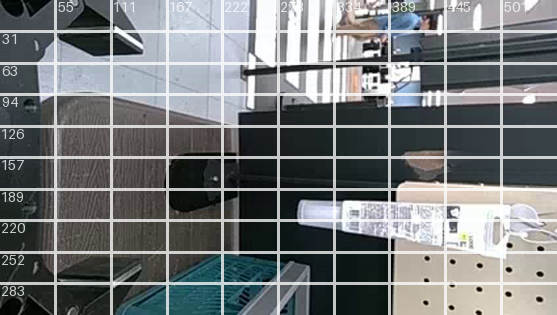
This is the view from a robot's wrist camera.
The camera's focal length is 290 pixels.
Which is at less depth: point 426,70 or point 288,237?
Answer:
point 288,237
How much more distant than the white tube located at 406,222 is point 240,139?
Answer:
0.222 meters
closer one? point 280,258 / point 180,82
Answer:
point 280,258
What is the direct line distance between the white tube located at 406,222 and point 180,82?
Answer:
1.463 meters
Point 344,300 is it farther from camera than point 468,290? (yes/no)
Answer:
yes
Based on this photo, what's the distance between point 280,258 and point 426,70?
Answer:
1.807 meters
